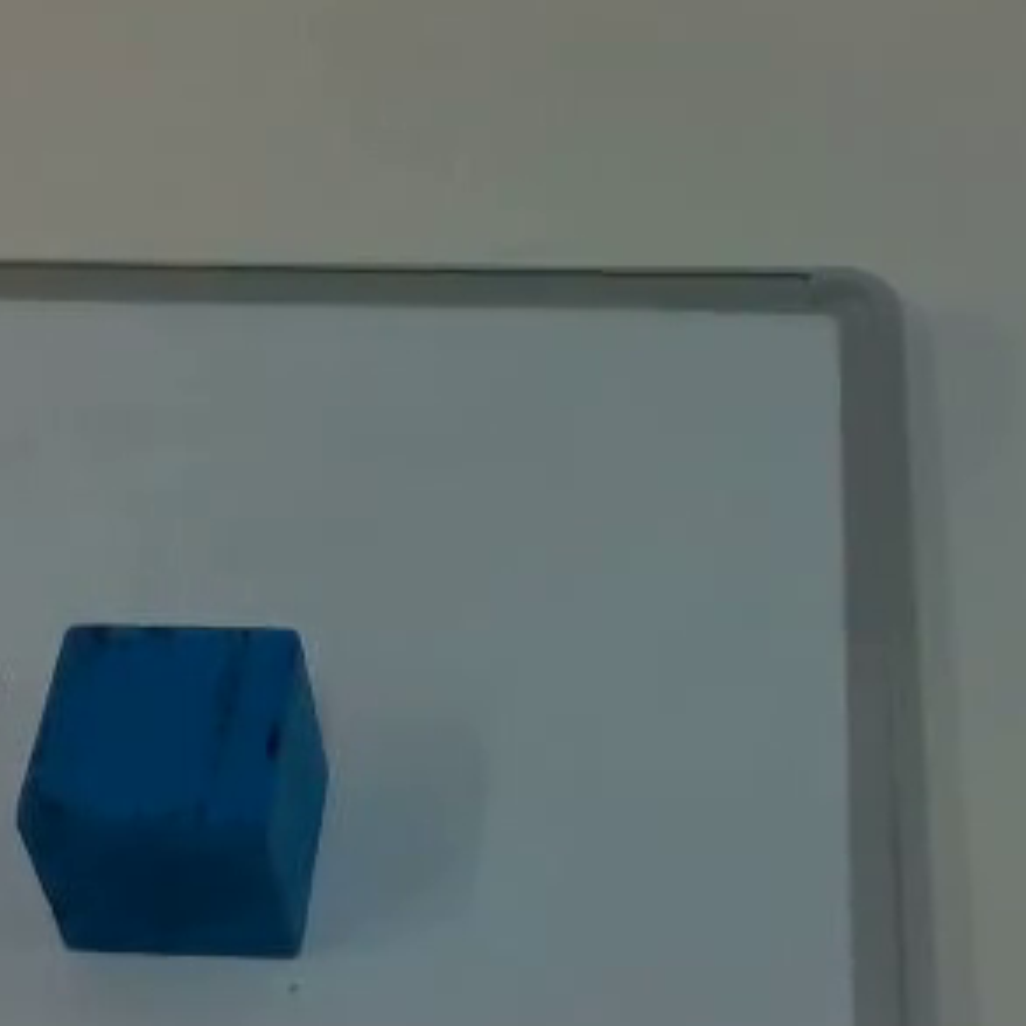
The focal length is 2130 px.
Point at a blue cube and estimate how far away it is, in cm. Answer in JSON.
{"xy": [173, 789], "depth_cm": 41.3}
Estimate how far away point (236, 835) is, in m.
0.411
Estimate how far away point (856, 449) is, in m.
0.537
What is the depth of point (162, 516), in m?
0.534
